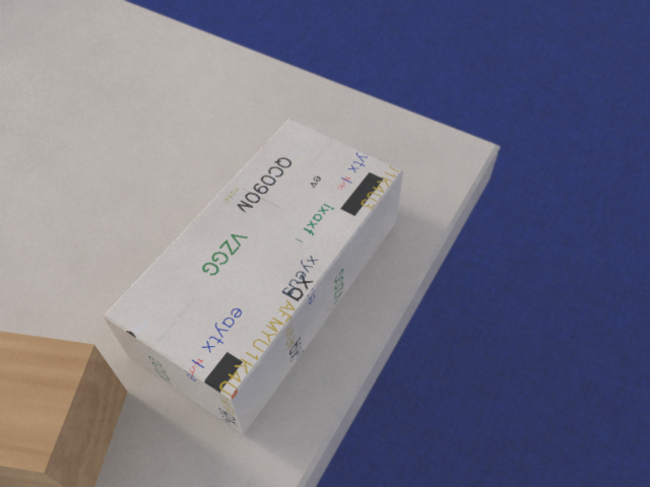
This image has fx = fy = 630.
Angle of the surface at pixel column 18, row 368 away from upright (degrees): 90
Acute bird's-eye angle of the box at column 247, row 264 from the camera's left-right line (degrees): 57
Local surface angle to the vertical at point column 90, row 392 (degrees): 0
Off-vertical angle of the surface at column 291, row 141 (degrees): 90
